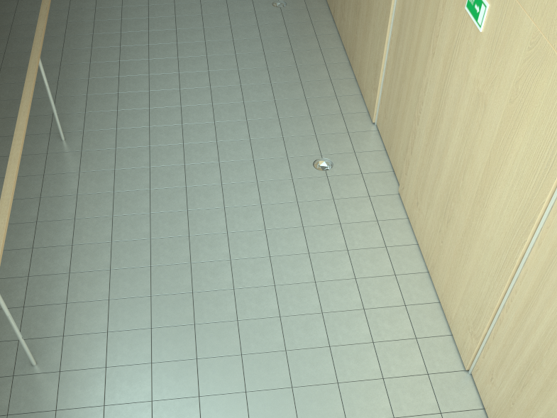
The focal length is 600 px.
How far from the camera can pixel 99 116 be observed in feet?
21.3

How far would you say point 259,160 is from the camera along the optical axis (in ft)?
19.6

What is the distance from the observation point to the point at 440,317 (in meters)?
4.53

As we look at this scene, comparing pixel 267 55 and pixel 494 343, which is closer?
pixel 494 343

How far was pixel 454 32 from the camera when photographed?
4379 millimetres

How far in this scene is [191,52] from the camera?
748cm

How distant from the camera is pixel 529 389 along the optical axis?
3.33 metres

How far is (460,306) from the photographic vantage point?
4235 millimetres

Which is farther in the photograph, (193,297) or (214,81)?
(214,81)

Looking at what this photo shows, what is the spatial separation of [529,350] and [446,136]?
1.73m

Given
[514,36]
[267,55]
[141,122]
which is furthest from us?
[267,55]

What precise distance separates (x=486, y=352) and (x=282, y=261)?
1.79 metres

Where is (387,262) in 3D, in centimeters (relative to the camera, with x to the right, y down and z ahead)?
(89, 44, 496)

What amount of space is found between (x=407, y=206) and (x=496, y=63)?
70.7 inches

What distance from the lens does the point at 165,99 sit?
266 inches

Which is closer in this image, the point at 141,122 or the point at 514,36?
the point at 514,36

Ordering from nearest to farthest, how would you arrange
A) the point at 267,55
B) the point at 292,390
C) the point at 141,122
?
the point at 292,390 → the point at 141,122 → the point at 267,55

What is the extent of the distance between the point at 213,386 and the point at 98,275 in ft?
4.73

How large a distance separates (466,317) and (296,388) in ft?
4.16

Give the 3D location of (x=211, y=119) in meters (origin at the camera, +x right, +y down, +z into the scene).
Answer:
(-0.67, -0.85, 6.48)

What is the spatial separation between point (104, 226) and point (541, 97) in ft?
11.4

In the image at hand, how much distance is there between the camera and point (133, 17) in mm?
8088

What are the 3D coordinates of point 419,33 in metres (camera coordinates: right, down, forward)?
(1.07, -1.28, 5.13)
